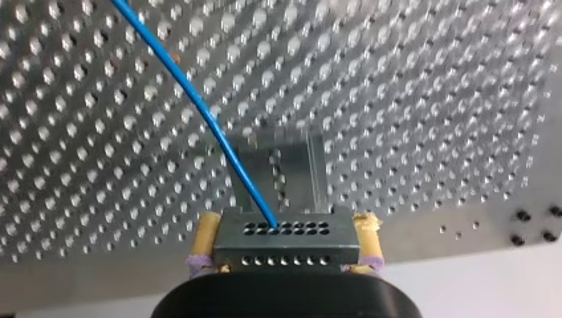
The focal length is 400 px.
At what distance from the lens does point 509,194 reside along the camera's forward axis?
1.112 ft

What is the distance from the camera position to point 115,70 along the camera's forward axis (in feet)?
0.867

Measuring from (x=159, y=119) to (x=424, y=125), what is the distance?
0.193 metres

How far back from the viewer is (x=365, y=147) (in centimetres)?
30.5

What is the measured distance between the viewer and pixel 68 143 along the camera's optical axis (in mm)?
289

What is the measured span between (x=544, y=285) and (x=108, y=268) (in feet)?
1.386

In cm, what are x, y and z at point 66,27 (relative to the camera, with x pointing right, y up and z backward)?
(-13.3, 8.8, -24.6)

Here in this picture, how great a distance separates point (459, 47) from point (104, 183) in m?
0.274

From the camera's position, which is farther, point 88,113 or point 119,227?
point 119,227

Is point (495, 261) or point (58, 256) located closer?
point (58, 256)

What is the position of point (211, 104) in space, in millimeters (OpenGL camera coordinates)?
(-50, 46, -279)

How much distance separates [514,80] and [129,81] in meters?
0.268

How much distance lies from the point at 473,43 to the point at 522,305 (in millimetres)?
298

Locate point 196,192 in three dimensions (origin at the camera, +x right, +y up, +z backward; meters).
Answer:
(-0.068, -0.018, -0.316)

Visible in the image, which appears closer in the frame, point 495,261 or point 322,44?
point 322,44

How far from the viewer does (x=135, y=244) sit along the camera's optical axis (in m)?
0.342

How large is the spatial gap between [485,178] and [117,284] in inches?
13.04

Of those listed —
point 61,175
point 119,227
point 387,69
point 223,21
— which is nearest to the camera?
point 223,21

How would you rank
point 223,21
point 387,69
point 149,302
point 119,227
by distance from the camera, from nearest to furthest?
point 223,21 < point 387,69 < point 119,227 < point 149,302

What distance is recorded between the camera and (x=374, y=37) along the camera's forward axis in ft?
0.861

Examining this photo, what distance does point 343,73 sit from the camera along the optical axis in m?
0.273

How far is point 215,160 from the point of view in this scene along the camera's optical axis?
30.2 cm

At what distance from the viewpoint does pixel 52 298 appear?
36.5 centimetres
